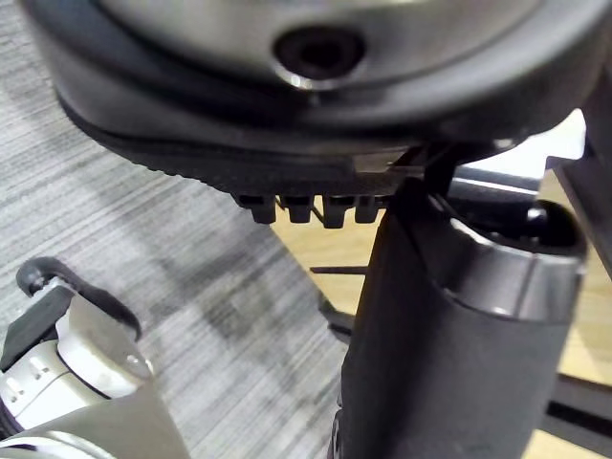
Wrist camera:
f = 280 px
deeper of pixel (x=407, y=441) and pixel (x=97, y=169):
Pixel (x=97, y=169)
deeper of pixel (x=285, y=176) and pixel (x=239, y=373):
Pixel (x=239, y=373)
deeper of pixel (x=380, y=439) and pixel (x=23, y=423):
Pixel (x=23, y=423)
